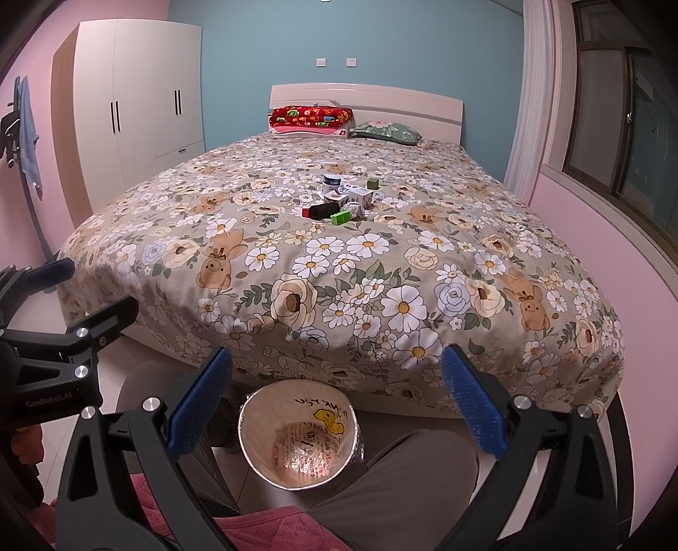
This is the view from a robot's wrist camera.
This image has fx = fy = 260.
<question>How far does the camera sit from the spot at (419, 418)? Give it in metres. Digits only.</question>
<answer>0.700</answer>
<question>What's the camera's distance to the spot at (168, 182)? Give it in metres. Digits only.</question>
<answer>0.913</answer>
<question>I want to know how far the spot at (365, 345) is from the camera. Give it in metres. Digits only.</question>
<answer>0.400</answer>
